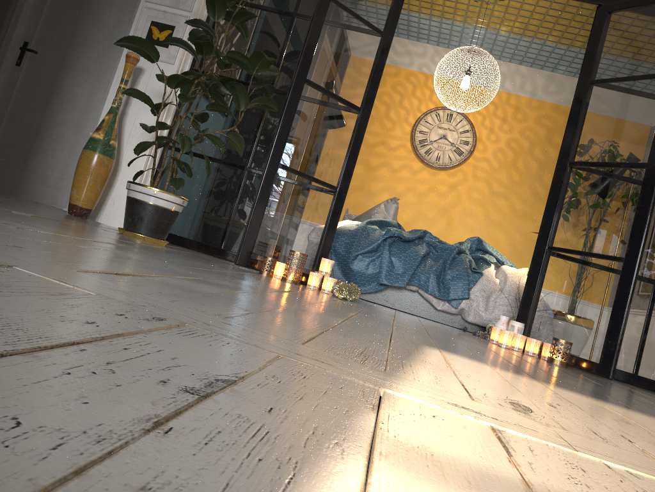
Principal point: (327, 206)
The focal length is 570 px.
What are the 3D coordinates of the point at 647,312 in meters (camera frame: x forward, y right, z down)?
(3.44, 1.94, 0.64)

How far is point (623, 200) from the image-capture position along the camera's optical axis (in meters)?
3.24

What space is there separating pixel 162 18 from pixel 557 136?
14.4 ft

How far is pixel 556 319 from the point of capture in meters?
3.35

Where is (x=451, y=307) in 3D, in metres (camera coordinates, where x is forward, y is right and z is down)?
(3.96, 0.87, 0.70)

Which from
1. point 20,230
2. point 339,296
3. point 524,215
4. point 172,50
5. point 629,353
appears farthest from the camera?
point 524,215

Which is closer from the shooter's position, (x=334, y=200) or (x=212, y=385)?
(x=212, y=385)

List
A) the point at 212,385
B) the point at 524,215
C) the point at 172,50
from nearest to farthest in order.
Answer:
1. the point at 212,385
2. the point at 172,50
3. the point at 524,215

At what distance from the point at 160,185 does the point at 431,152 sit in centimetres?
341

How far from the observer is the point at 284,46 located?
3977 millimetres

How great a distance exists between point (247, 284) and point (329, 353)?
1.17 meters

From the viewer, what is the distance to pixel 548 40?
18.7ft

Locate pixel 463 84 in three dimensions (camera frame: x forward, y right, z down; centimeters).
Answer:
(530, 127, -115)

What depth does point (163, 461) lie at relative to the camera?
1.18 feet

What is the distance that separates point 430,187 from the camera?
20.9ft

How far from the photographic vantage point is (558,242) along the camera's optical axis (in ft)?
11.4

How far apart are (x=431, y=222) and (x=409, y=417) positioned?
572 centimetres

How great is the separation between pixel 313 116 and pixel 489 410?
111 inches

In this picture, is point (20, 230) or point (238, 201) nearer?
point (20, 230)

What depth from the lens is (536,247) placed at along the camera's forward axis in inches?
141

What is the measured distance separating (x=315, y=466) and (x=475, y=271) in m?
3.76

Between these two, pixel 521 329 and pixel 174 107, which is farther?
pixel 174 107

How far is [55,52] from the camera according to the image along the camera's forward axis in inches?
175
